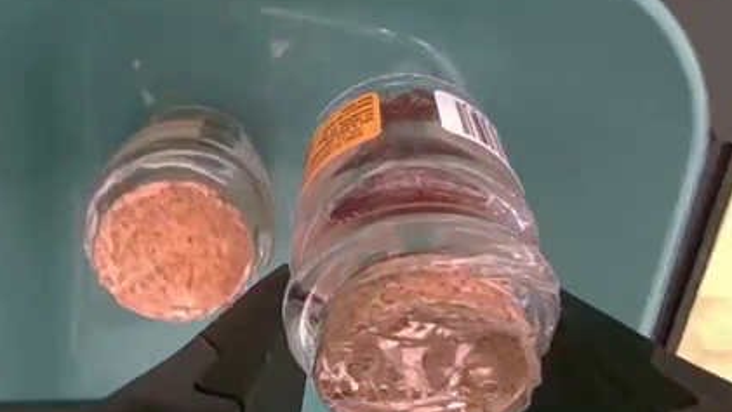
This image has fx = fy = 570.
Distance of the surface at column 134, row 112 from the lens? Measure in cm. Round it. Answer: 15 centimetres
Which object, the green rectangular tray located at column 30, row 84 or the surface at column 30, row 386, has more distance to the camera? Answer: The surface at column 30, row 386
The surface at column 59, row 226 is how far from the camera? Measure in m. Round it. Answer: 0.15 metres
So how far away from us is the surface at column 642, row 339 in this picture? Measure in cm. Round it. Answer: 8 centimetres
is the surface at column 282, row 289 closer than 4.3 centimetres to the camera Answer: No
